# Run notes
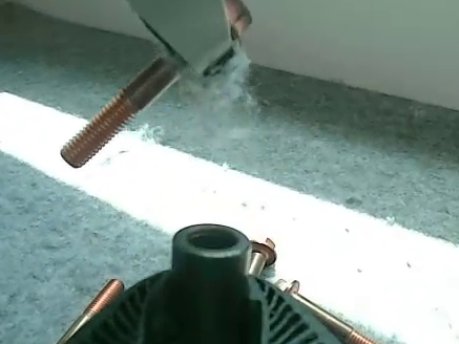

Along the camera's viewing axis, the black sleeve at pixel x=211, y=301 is 4.0 inches out.
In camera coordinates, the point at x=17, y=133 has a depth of 16.0 inches.
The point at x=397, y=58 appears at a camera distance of 17.3 inches.
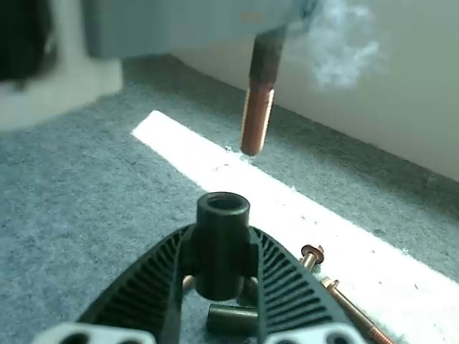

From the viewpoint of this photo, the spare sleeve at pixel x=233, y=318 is 8.5 inches away.
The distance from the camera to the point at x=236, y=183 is 14.3 inches.
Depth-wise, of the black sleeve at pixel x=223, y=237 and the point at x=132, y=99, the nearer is the black sleeve at pixel x=223, y=237.
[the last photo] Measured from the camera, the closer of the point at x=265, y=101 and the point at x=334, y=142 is the point at x=265, y=101.
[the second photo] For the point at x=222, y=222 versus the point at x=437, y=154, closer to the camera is the point at x=222, y=222.
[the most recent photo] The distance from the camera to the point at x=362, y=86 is 18.1 inches.
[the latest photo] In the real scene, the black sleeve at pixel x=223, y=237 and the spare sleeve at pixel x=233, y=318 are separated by 5.4 inches, point to point.
